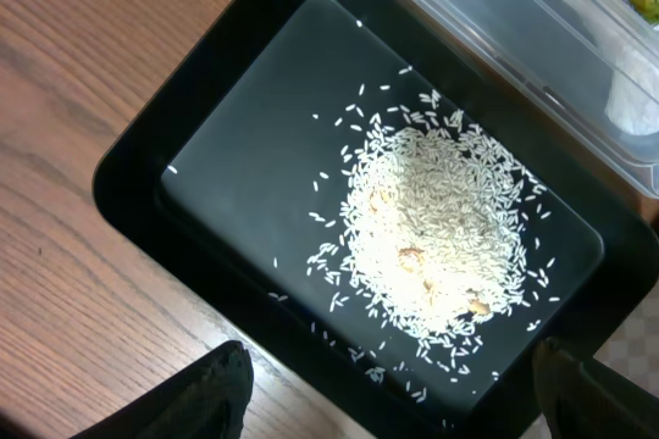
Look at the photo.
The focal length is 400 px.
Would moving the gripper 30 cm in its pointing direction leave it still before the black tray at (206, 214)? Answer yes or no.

No.

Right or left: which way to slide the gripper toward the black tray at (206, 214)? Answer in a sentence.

Horizontally, the black tray at (206, 214) is offset from the gripper to the left.

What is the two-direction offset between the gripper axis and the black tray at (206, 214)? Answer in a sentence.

It's 11.3 cm left and 3.2 cm down in the gripper's frame.

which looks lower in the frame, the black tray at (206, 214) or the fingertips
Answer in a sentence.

The fingertips are lower in the frame.

